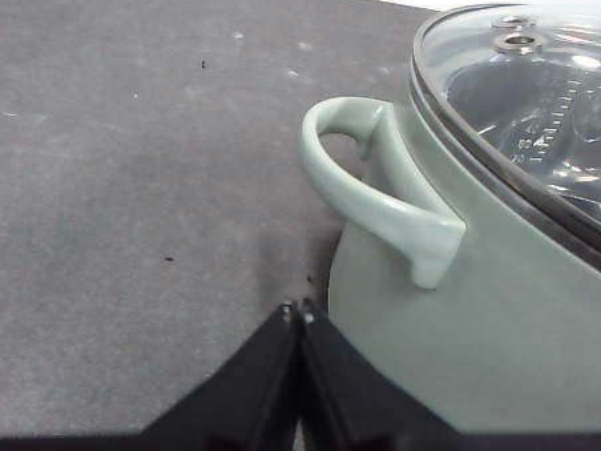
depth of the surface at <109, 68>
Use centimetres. 46.2 cm.
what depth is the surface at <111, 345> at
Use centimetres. 26.4 cm.
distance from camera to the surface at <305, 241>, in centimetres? 34.4 cm.
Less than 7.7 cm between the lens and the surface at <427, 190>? Nope.
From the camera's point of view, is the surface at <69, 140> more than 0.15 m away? Yep.
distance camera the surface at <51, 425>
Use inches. 9.1 in.
